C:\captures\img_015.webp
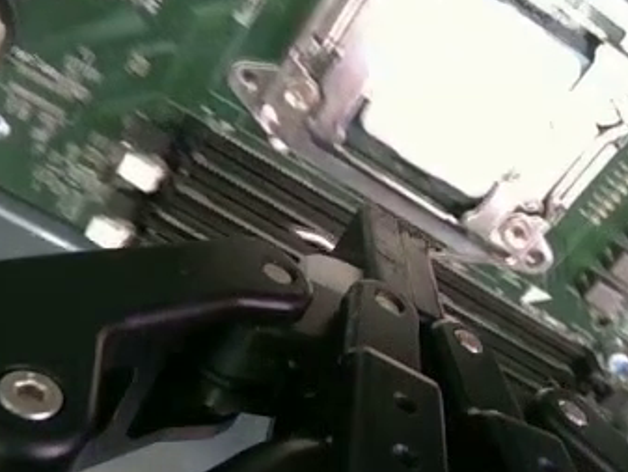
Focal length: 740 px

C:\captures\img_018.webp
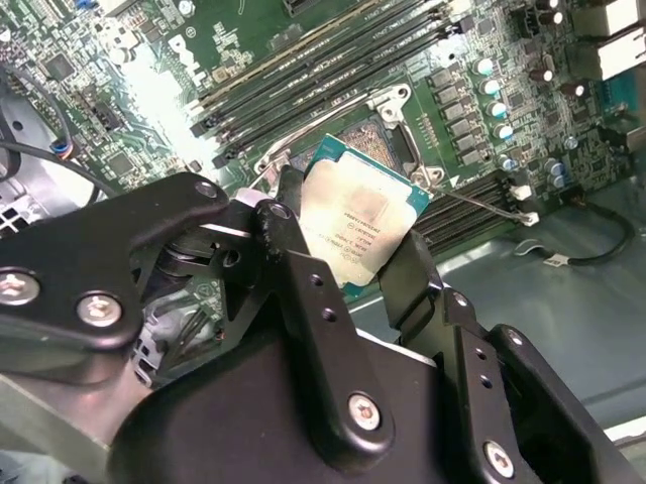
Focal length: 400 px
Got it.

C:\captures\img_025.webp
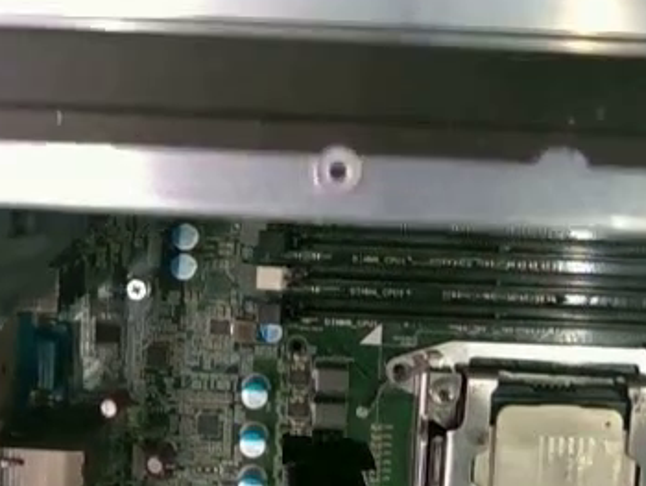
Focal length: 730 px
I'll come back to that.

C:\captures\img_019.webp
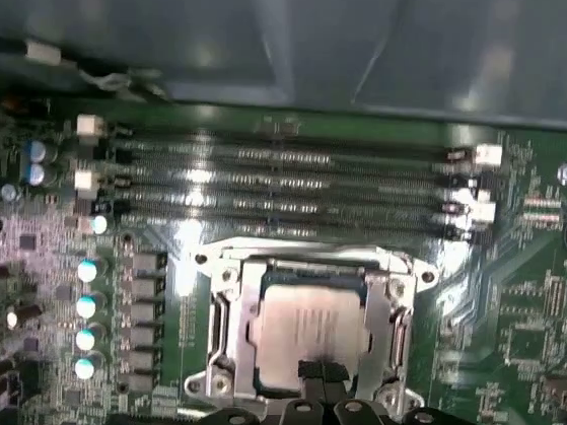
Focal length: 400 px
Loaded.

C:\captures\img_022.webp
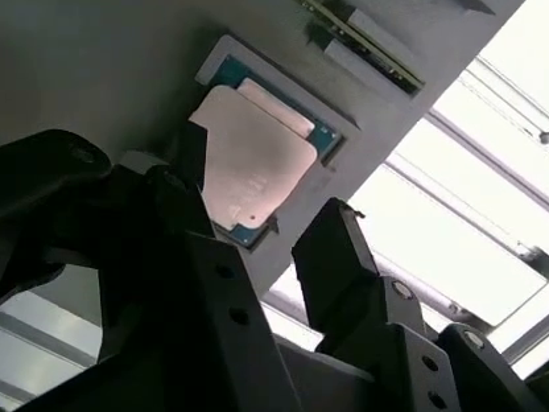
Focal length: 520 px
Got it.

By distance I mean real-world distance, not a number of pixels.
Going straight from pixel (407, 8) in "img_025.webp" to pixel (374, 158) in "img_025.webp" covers 19 centimetres.
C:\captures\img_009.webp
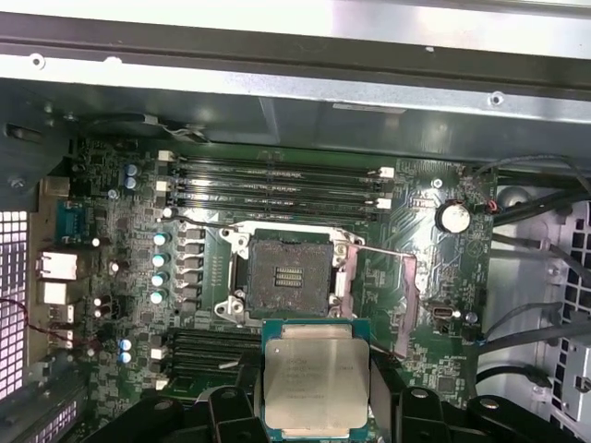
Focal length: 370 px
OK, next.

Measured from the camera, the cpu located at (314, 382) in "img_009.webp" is 14 centimetres away.
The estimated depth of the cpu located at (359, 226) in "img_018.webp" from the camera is 15 centimetres.
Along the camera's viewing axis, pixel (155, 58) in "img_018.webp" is 22 centimetres out.
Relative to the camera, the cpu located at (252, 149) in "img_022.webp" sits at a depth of 18 centimetres.
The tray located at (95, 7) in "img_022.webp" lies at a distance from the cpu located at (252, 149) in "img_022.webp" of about 7 centimetres.
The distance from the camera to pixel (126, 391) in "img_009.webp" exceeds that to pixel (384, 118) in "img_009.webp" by 10 centimetres.
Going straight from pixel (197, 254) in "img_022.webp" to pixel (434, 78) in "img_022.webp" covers 13 centimetres.
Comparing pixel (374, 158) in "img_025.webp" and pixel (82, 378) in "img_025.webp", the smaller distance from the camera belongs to pixel (374, 158) in "img_025.webp".
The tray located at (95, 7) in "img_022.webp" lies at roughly 16 centimetres from the camera.
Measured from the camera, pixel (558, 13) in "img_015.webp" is 18 centimetres away.
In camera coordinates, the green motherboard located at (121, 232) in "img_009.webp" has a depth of 26 centimetres.
